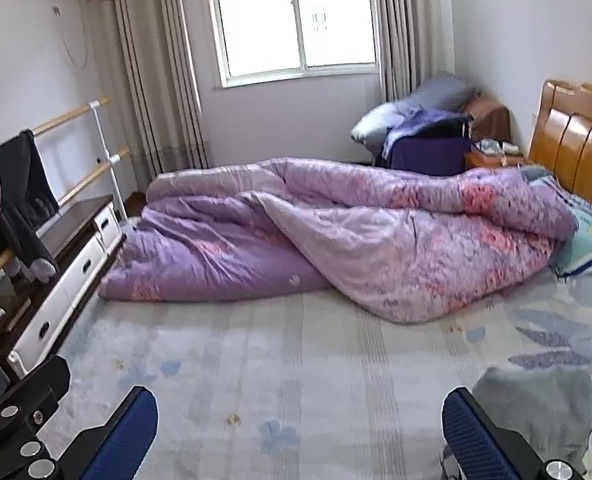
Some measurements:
1. Along the viewing direction, how far away is the bed at (329, 380) in centimetres?
The depth is 84.2 centimeters.
2. Pixel (503, 192) vs pixel (428, 64), which is nearer the lens?
Pixel (503, 192).
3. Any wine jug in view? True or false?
false
